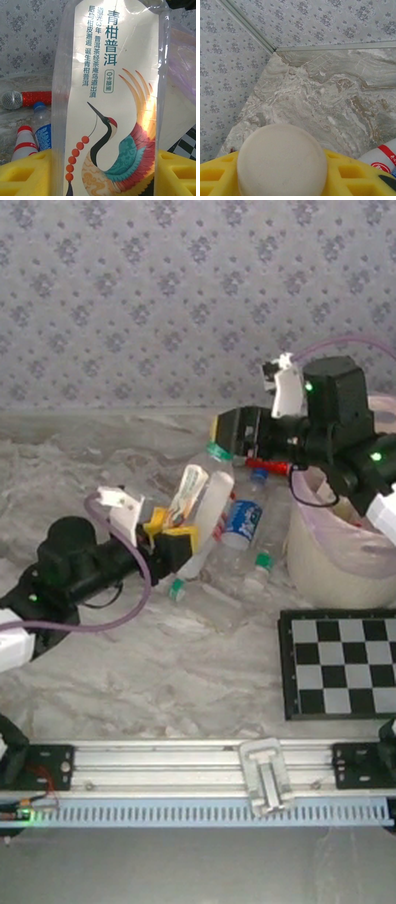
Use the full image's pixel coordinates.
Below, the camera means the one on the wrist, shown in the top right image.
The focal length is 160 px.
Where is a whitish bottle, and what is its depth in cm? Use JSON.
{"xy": [282, 161], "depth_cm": 6.5}
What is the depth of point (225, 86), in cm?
74.0
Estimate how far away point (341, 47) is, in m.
0.56
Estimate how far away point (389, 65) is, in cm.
42.8
